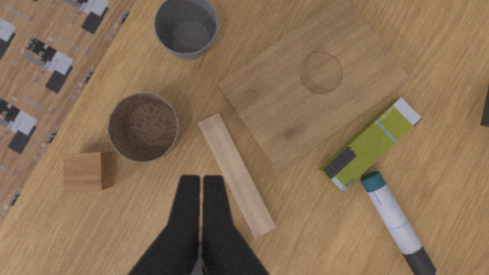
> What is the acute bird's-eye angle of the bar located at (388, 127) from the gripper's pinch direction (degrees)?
43°
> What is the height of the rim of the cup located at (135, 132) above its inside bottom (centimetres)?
4.3 cm
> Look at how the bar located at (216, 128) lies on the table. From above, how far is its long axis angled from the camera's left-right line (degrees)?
63°
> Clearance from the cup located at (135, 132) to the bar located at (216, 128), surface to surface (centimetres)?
1.6 cm
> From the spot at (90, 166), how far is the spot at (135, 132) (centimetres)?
5.3 cm
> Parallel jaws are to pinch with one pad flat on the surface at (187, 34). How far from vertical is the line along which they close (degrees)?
0°
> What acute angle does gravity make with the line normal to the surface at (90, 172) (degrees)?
0°
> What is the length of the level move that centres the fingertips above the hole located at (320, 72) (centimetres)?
13.3 cm
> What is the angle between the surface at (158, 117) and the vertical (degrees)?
90°
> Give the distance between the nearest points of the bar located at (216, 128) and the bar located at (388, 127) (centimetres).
6.0 cm
